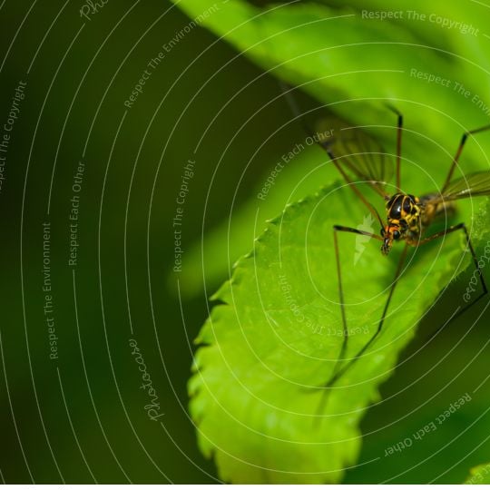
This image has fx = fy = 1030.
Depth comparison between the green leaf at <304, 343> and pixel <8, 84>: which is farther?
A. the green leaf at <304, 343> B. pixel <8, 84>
B
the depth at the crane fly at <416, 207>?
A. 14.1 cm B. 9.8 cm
B
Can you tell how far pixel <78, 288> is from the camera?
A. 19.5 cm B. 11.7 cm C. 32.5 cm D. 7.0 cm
B
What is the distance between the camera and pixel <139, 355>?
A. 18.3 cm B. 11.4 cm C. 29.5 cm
B
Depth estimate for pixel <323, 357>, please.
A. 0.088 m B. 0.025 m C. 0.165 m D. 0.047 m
A
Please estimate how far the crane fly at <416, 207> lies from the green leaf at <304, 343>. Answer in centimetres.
1.8 cm
